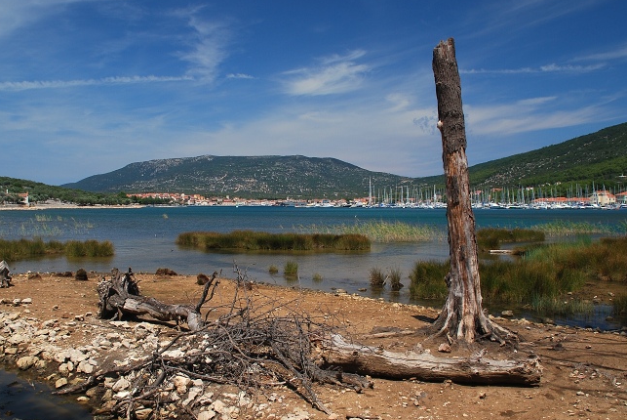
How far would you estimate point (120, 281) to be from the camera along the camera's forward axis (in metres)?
8.54

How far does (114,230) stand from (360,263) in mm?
29563

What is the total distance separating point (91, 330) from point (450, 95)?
668 cm

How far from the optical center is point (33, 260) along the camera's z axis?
19977 millimetres

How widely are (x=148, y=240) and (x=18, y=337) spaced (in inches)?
949

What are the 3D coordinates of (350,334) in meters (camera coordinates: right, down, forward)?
(0.51, 1.73, 6.62)

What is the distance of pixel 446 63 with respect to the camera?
6995 millimetres

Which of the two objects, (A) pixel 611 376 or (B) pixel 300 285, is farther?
(B) pixel 300 285

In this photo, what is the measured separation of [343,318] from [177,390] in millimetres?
3799

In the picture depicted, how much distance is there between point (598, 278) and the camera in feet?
46.5

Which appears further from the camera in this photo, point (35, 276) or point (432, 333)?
point (35, 276)

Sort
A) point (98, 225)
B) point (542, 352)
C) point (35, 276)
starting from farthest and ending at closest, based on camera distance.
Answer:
point (98, 225)
point (35, 276)
point (542, 352)

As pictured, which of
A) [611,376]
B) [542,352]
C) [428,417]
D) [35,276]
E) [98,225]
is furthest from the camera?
[98,225]

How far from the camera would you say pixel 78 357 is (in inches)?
254

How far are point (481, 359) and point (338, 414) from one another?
187 centimetres

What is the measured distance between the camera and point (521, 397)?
5.13 meters

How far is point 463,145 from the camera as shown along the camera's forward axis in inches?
269

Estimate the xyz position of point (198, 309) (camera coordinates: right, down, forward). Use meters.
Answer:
(-1.81, 1.56, 7.47)

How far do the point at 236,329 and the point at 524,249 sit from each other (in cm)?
1972

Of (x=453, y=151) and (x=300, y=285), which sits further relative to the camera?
(x=300, y=285)

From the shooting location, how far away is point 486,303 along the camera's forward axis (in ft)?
37.1

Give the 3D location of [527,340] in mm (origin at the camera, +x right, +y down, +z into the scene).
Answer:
(3165, 1935, 7145)

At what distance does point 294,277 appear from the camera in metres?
15.6
